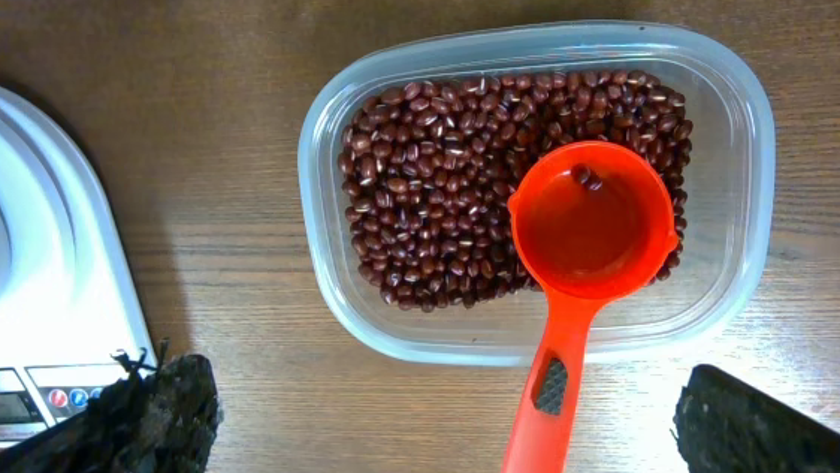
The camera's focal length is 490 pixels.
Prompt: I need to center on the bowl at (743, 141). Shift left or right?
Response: Easy: right.

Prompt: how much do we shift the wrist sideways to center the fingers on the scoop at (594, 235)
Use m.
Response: I'd say 0.055 meters right.

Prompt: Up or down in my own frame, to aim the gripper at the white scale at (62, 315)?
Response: You'd move down.

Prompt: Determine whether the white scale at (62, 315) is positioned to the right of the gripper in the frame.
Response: No.

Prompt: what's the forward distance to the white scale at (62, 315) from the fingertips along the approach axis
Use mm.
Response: It's 137 millimeters.

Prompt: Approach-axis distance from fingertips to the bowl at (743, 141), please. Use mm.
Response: Roughly 82 millimeters.

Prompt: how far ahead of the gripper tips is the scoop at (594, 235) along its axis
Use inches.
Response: The scoop at (594, 235): 3.9 inches.

